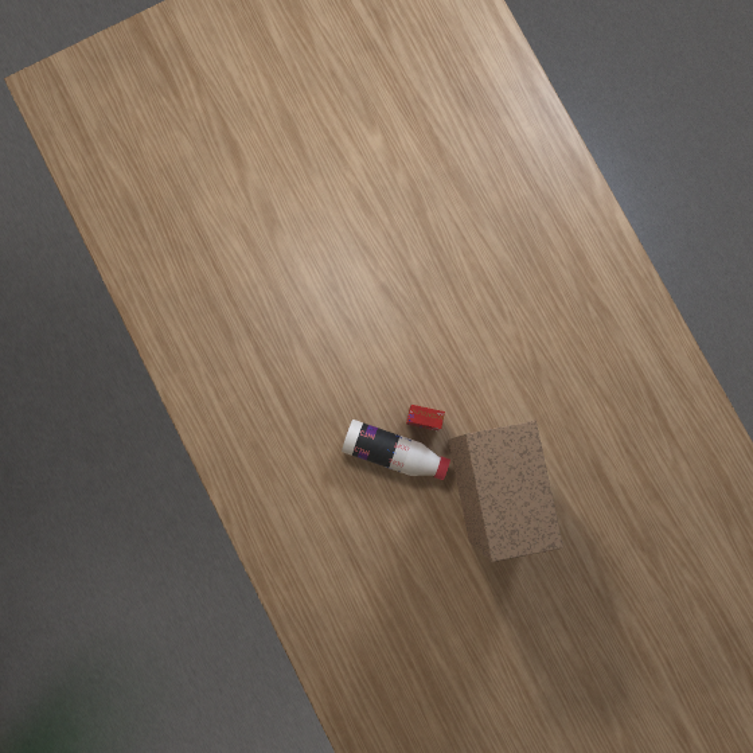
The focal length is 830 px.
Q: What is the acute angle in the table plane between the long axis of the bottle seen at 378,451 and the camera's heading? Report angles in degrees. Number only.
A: 70
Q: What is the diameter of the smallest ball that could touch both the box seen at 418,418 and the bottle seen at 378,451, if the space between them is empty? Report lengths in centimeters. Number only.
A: 2
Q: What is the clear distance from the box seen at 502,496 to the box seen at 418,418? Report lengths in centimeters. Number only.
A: 2
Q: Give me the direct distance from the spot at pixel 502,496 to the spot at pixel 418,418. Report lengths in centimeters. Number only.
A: 21
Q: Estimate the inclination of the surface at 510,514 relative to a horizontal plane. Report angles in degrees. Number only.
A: 0
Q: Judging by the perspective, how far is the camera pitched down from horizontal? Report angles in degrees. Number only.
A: 84
